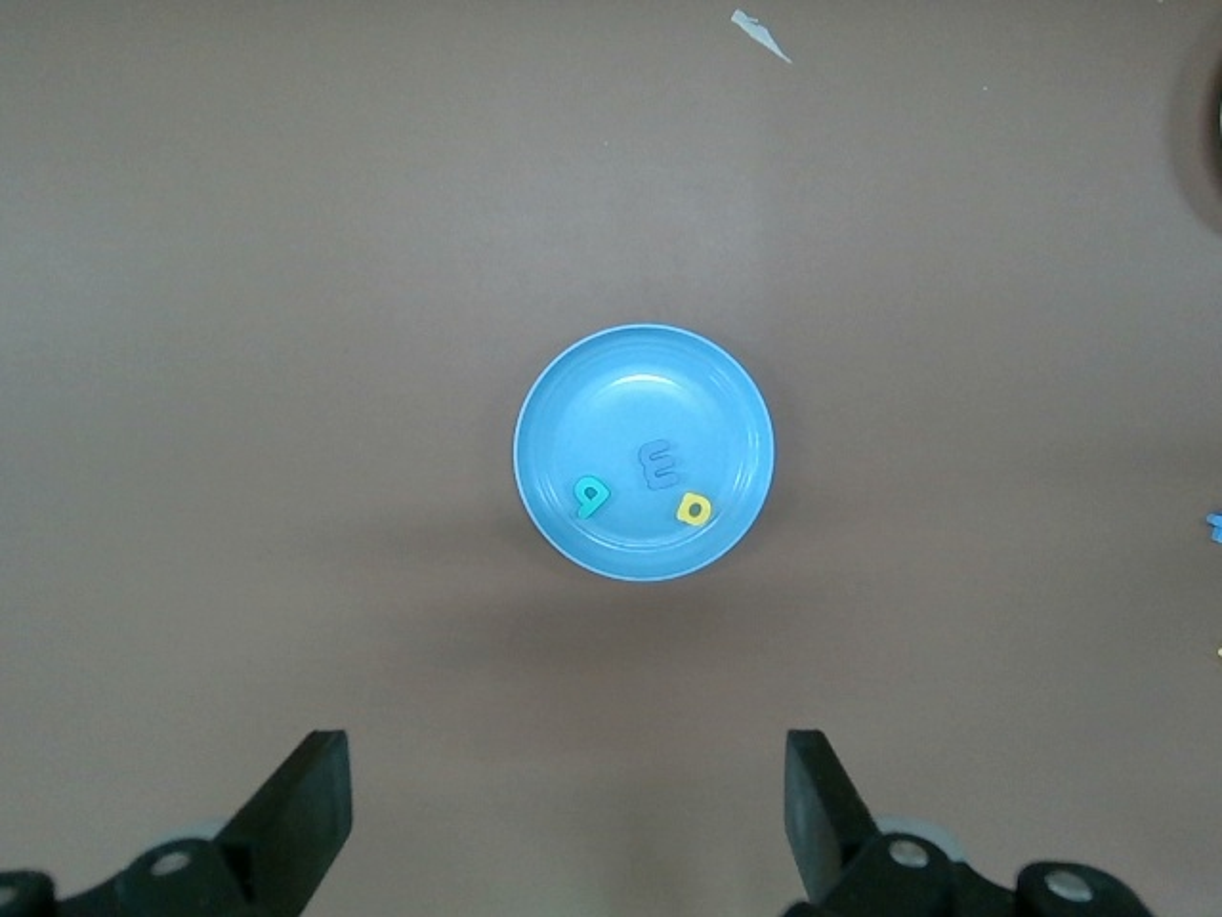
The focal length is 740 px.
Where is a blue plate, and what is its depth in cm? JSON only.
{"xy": [642, 440], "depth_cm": 57.8}
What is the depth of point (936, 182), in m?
0.557
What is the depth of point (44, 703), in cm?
60.6
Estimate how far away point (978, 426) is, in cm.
58.5
